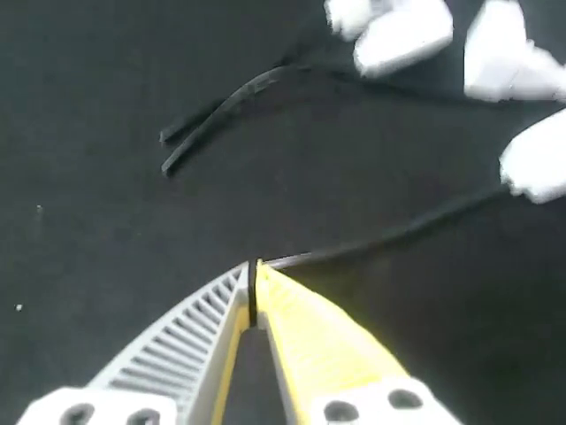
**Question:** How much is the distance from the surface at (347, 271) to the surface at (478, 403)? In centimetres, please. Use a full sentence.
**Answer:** Measured in 3D, the distance from the surface at (347, 271) to the surface at (478, 403) is 7.1 cm.

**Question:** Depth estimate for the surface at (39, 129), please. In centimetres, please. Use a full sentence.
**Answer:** The surface at (39, 129) sits 23.0 cm from the camera.

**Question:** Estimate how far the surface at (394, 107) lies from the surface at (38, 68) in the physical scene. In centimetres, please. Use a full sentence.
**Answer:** Going straight from the surface at (38, 68) to the surface at (394, 107) covers 22.0 cm.

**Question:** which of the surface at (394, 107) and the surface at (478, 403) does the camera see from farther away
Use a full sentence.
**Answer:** Between the surface at (478, 403) and the surface at (394, 107), the one that lies farther from the camera is the surface at (394, 107).

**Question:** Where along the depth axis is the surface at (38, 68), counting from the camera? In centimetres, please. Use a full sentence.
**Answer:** Along the camera's viewing axis, the surface at (38, 68) is 25.4 cm out.

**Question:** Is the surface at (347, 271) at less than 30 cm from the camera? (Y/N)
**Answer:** Y.

